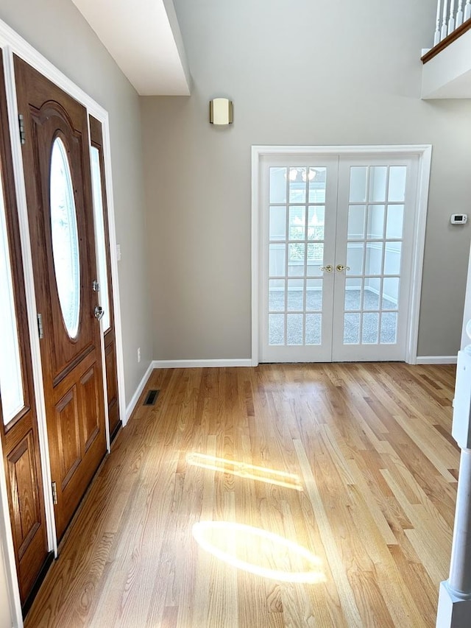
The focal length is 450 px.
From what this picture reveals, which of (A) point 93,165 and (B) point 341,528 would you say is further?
(A) point 93,165

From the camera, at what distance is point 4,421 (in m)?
1.61

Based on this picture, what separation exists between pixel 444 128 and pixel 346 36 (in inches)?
48.9

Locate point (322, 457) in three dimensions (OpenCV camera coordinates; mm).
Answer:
(564, 928, 2902)

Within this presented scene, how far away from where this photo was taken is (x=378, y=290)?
463 cm

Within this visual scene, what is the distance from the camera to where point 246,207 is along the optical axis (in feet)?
14.2

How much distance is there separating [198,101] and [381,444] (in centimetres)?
332

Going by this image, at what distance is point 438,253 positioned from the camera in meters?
4.48

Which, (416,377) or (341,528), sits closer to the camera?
(341,528)

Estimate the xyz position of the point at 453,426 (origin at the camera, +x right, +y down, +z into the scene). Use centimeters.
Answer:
(63, 32, 129)

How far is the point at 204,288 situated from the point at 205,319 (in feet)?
1.01

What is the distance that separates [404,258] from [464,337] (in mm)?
1381

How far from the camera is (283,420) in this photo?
3447 millimetres

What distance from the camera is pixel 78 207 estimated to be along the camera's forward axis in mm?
2445

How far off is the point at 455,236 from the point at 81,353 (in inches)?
148

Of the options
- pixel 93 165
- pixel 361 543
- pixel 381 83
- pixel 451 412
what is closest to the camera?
pixel 361 543

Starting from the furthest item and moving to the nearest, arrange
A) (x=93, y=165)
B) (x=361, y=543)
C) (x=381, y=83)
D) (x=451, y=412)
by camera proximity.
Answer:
(x=381, y=83), (x=451, y=412), (x=93, y=165), (x=361, y=543)

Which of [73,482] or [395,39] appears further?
[395,39]

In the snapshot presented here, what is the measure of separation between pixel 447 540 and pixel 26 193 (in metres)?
2.43

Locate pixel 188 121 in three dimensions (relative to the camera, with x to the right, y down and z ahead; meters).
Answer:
(-0.43, -1.79, 4.17)

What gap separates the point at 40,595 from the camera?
1815 millimetres

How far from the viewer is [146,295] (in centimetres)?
433

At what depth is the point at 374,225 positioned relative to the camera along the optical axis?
4484 millimetres
